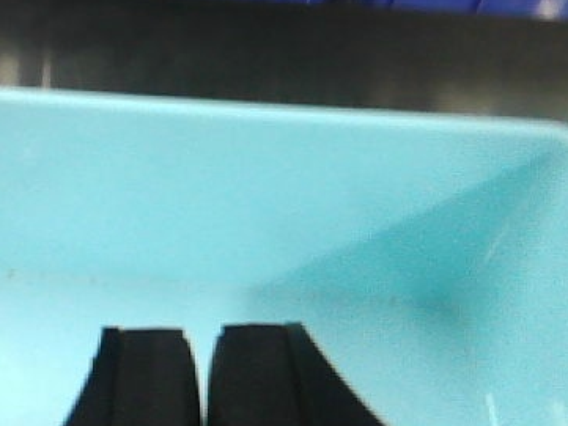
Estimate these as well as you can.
**Question:** how about the pale cyan tub near (170, 112), is it farther than 42 centimetres from the camera
**Answer:** no

**Question:** I need to know: is point (313, 192) over 10 centimetres from the camera?
**Answer:** yes

**Question:** point (228, 49) or point (200, 283) nearer to camera
**Answer:** point (200, 283)

